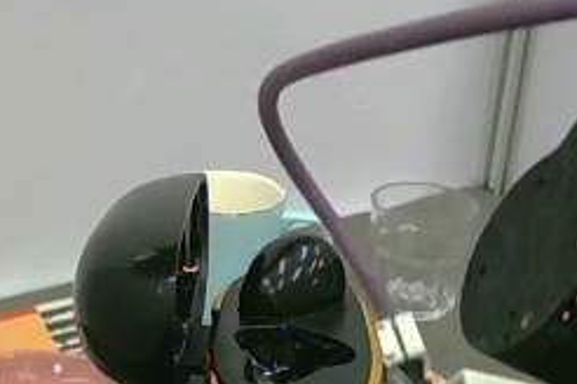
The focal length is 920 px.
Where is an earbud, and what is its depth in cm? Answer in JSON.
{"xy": [294, 279], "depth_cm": 13.2}
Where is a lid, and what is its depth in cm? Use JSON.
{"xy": [139, 279], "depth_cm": 10.5}
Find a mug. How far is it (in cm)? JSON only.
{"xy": [247, 202], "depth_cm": 65.1}
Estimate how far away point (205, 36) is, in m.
0.78
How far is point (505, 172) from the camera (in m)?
1.07
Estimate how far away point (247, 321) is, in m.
0.13
